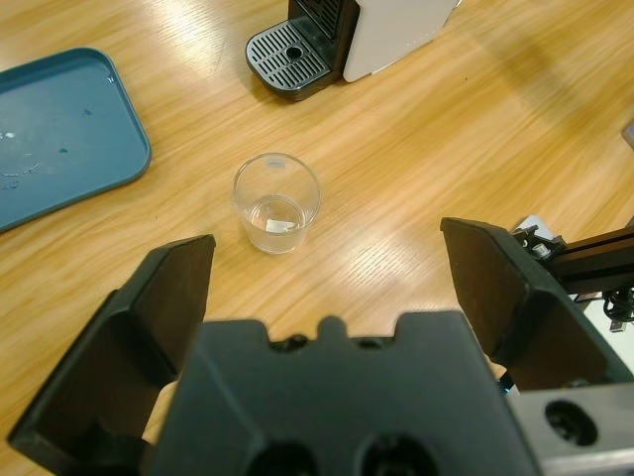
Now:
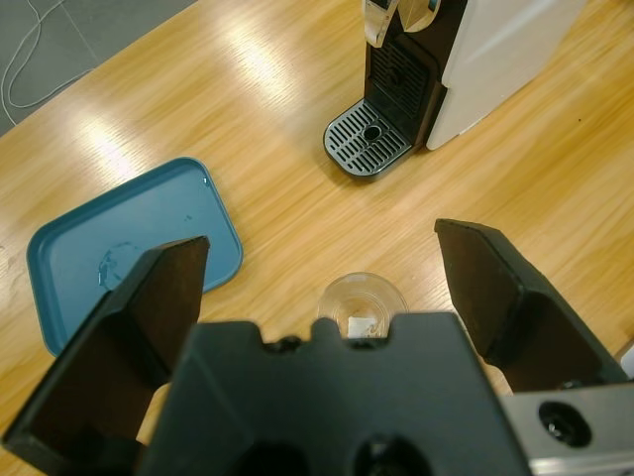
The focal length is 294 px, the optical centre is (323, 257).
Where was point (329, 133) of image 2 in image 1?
[251, 45]
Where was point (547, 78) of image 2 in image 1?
[444, 41]
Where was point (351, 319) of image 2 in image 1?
[269, 221]
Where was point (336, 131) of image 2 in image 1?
[259, 44]
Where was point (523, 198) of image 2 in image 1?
[419, 135]
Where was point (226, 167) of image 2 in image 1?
[135, 66]
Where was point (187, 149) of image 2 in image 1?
[90, 43]
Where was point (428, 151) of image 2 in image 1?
[345, 83]
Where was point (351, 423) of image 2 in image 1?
on the gripper
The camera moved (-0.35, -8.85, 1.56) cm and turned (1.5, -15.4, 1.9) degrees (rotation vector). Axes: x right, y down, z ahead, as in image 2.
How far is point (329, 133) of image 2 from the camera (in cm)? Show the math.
Match in image 1: (251, 45)
Lens distortion: small
With the camera's turn undone = (251, 45) rotated by (-1.5, 15.4, -1.9) degrees = (325, 64)
Disparity in y = 64 - 133 = -69 px
Pixels from centre = 64 - 257 = -193 px
Depth = (focal length * move down - pixels from centre * move ahead) / disparity = (294 * (-8.85) - (-193) * 1.56) / (-69) = (-2601.9 - (-301.08)) / (-69) = -2300.82 / (-69) = 33.3 cm
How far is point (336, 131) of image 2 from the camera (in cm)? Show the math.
Match in image 1: (259, 44)
Lens distortion: small
With the camera's turn undone = (259, 44) rotated by (-1.5, 15.4, -1.9) degrees = (333, 61)
Disparity in y = 61 - 131 = -70 px
Pixels from centre = 61 - 257 = -196 px
Depth = (focal length * move down - pixels from centre * move ahead) / disparity = (294 * (-8.85) - (-196) * 1.56) / (-70) = (-2601.9 - (-305.76)) / (-70) = -2296.14 / (-70) = 32.8 cm
